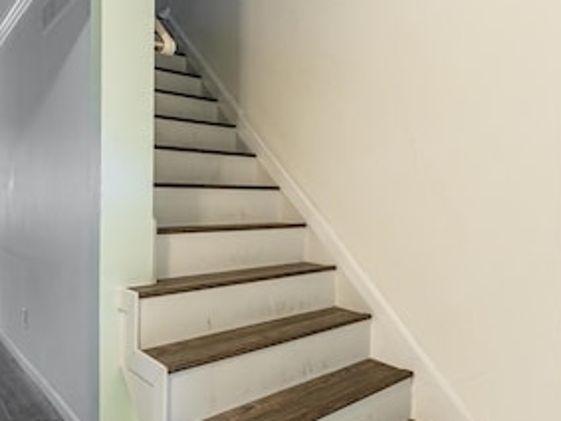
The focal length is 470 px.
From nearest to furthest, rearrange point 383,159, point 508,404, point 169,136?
point 508,404 < point 383,159 < point 169,136

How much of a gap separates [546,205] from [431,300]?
0.62 metres

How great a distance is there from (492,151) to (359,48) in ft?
2.85

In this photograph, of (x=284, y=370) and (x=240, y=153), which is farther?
(x=240, y=153)

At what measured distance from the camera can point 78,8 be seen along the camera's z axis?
2270 mm

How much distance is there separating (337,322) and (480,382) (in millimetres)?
599

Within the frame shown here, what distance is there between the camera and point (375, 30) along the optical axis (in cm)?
207

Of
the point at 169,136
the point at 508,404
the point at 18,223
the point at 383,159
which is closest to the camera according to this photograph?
the point at 508,404

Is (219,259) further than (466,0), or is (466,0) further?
(219,259)

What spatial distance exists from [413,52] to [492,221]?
0.78 m

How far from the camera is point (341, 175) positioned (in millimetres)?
2324

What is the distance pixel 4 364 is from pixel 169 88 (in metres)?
2.20

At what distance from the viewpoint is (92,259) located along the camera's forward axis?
73.7 inches

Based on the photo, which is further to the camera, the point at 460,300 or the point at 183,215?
the point at 183,215

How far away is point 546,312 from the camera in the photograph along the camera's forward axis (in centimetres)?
152

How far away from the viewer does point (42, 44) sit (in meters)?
2.91

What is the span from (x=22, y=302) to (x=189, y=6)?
2.41 m

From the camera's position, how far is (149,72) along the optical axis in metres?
1.85

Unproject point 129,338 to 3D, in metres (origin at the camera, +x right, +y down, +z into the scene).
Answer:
(-0.52, 0.45, 1.81)

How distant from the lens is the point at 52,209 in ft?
8.72

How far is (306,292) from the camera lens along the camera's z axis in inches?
87.3

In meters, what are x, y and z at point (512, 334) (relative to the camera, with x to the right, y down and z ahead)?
(0.84, 0.44, 1.62)

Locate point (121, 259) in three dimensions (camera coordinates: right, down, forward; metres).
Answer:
(-0.56, 0.17, 1.83)
